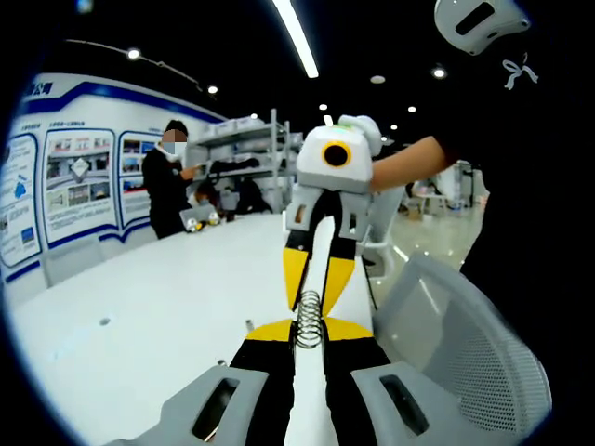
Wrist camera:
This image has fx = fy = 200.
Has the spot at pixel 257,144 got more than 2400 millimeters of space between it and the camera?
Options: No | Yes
Yes
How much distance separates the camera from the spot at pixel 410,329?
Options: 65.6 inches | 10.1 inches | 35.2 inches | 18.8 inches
10.1 inches
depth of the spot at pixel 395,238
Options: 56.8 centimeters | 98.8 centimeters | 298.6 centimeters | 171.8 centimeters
298.6 centimeters
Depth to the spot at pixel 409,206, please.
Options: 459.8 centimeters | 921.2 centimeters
459.8 centimeters
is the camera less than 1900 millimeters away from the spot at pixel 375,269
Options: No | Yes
Yes
